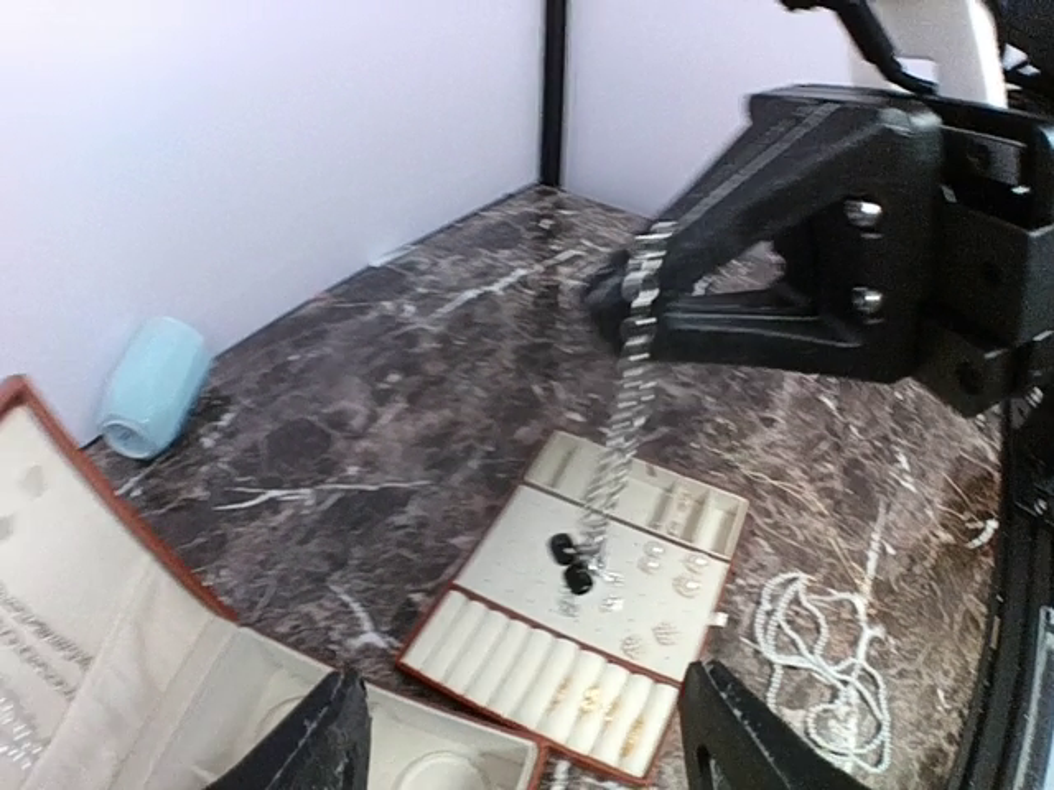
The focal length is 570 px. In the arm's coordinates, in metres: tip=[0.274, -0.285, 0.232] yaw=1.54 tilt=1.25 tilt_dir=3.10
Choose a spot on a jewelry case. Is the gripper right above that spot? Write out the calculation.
Jewelry case: at (137, 687)
Going straight down, the gripper lands: below the picture
Gap right in the picture ≈ -0.187 m
Gap up in the picture ≈ 0.027 m
Picture right, in the arm's axes = (cos(yaw), sin(yaw)) = (cos(1.54), sin(1.54)) = (0.031, 1.000)
Picture up, in the arm's axes = (-sin(yaw), cos(yaw)) = (-1.000, 0.031)
Move = gap right × picture right + gap up × picture up = -0.187 × (0.031, 1.000) + 0.027 × (-1.000, 0.031) = (-0.033, -0.186) m
Goal = tip + move = (0.274, -0.285) + (-0.033, -0.186) = (0.241, -0.471) m
Distance to move = √((-0.033)² + (-0.186)²) = 0.189 m
Lined up (within 0.02 m)? 0.189 ≥ 0.02, so no
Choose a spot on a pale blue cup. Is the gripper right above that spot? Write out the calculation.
Pale blue cup: at (158, 377)
Going straight down, the gripper lands: below the picture
Gap right in the picture ≈ -0.293 m
Gap up in the picture ≈ 0.276 m
Picture right, in the arm's axes = (cos(yaw), sin(yaw)) = (cos(1.54), sin(1.54)) = (0.031, 1.000)
Picture up, in the arm's axes = (-sin(yaw), cos(yaw)) = (-1.000, 0.031)
Move = gap right × picture right + gap up × picture up = -0.293 × (0.031, 1.000) + 0.276 × (-1.000, 0.031) = (-0.285, -0.284) m
Goal = tip + move = (0.274, -0.285) + (-0.285, -0.284) = (-0.011, -0.569) m
Distance to move = √((-0.285)² + (-0.284)²) = 0.402 m
Lined up (within 0.02 m)? 0.402 ≥ 0.02, so no
